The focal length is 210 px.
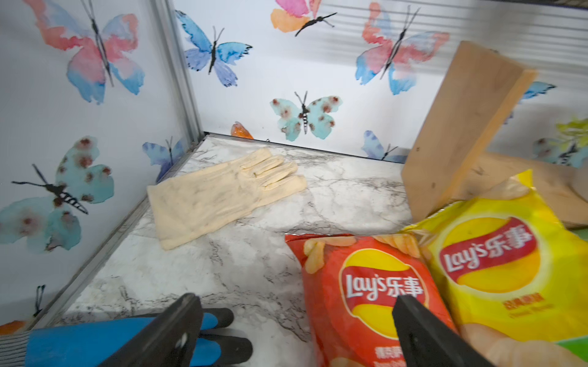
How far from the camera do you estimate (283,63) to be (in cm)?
39.6

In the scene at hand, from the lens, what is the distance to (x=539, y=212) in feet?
0.63

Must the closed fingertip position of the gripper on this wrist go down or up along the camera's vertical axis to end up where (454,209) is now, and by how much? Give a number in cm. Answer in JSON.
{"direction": "up", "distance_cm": 2.3}

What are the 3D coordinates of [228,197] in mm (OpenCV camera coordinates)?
(-109, 16, 332)

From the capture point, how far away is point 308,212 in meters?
0.33

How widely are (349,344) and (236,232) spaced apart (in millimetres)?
196

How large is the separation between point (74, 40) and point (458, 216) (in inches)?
20.85

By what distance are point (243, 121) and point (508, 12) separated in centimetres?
49.0

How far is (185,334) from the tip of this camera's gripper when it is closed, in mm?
49

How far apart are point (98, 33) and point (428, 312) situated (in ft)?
1.56

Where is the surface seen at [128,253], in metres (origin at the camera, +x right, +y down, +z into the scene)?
(-0.214, 0.080, 0.262)

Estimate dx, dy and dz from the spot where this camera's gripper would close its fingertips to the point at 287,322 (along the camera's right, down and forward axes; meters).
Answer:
(-0.011, 0.087, 0.129)

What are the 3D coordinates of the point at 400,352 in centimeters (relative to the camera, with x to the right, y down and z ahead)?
(7.7, 11.5, 15.3)

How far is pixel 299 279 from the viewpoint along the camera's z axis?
10.12 inches

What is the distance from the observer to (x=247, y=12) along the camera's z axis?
355mm

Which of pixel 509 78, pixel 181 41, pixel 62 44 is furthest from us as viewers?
pixel 181 41

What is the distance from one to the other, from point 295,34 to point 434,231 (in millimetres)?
368

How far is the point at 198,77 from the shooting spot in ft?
1.42

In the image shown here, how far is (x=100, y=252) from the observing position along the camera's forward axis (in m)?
0.32

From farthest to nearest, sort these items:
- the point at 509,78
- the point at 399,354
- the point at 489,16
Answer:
the point at 489,16 > the point at 509,78 > the point at 399,354

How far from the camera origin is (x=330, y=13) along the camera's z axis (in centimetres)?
34.2

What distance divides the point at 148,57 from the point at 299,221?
1.303 feet

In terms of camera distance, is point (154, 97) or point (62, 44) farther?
point (154, 97)

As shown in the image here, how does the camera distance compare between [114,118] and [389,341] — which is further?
[114,118]

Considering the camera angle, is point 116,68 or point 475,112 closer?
point 475,112

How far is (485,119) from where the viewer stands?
0.22m

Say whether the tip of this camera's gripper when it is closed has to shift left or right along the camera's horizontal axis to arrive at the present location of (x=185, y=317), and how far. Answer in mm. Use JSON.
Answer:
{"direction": "left", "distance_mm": 47}
